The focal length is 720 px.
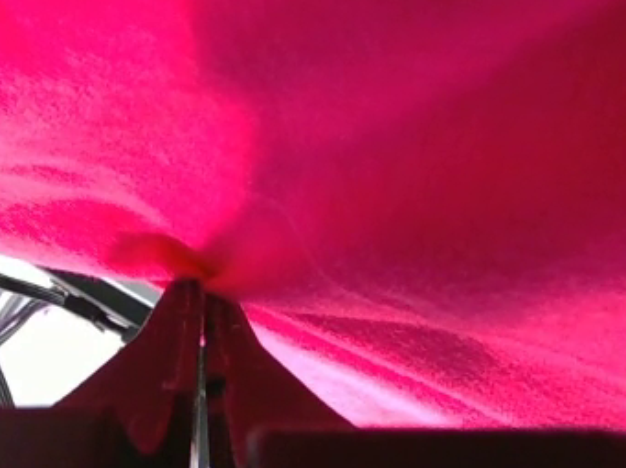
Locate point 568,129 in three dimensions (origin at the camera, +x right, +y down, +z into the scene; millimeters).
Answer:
(29, -12, 86)

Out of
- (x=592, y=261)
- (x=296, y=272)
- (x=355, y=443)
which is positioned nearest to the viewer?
(x=355, y=443)

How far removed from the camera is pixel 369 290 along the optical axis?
4.60 inches

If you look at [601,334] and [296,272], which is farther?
[296,272]

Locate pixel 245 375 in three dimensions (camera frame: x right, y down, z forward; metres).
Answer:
(-0.009, 0.019, 0.095)

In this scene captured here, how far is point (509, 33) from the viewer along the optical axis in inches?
3.24

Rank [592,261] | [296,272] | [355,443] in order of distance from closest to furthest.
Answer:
1. [355,443]
2. [592,261]
3. [296,272]

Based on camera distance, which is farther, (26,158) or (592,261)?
(26,158)

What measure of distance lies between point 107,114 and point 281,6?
39 mm

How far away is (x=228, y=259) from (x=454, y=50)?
6.1 cm

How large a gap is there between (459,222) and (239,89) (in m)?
0.036

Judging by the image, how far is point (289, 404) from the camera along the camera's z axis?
0.086 meters

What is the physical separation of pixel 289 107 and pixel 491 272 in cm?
3.6

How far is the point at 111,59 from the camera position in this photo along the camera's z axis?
0.103 meters

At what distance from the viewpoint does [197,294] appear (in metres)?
0.134

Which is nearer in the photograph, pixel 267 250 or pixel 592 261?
pixel 592 261

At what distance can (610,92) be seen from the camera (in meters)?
0.082

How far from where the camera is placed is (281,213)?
11.7 centimetres

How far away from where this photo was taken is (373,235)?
108mm

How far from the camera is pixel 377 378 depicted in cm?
14.1

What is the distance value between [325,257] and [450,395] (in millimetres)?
38

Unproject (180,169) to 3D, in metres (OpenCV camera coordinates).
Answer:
(-0.022, -0.011, 0.118)

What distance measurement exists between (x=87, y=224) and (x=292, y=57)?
6.7cm
